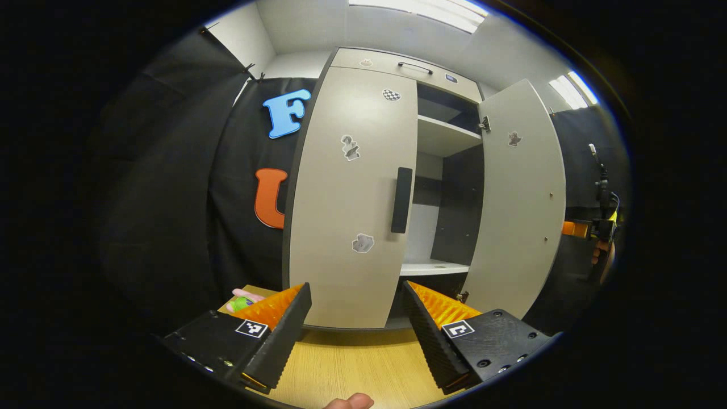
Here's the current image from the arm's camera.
what is distance of pixel (447, 151) to the camera
Report lengths in inches. Leave out the unit. 22.1
Please tell me the depth of pixel (512, 242) as seen from the camera. Report lengths in inches. Leave out the unit. 11.5
For this image, determine the depth of pixel (268, 236). Report lengths in inches. Leave out the unit. 28.2
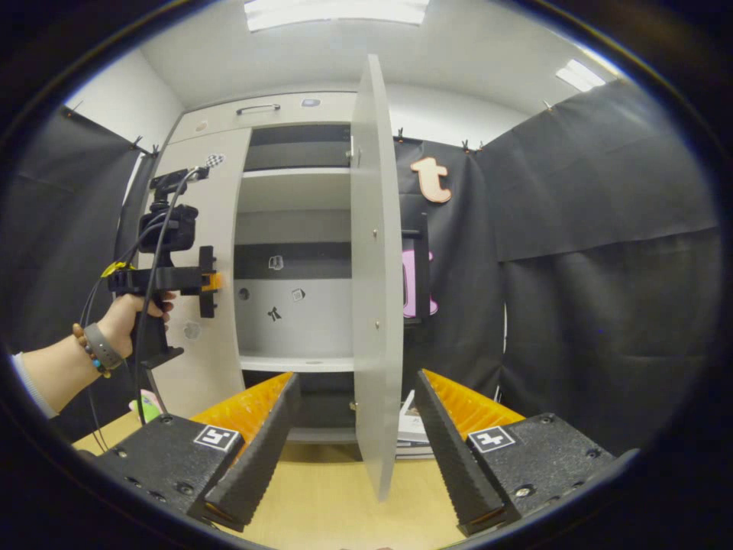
what is distance of pixel (338, 410) to the camera
Report lengths in inches. Leave out the unit. 23.5
Please tell me the depth of the handle at (259, 109) as seen from the camera. Report lengths in inches. Leave out the unit. 17.4
For this image, determine the depth of pixel (547, 216). Report lengths in inches. Leave out the unit. 31.7
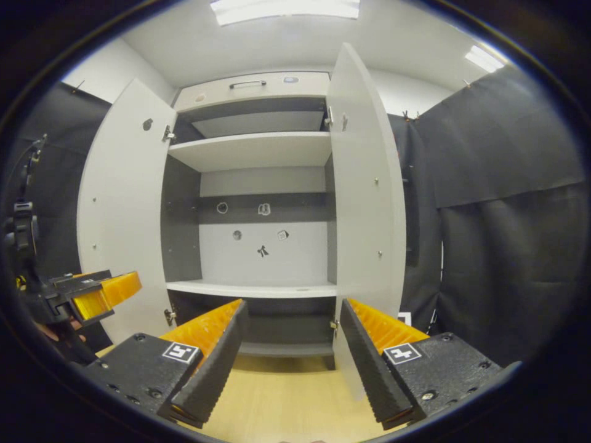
what is distance of the shoe cabinet at (261, 203) to the camera
Report lengths in inches. Leave out the unit. 29.6
Please tell me the depth of pixel (306, 372) as seen from the camera. Report lengths in inches. Leave out the unit. 18.1
For this image, determine the depth of pixel (151, 148). Report lengths in inches. Leave out the unit. 15.4
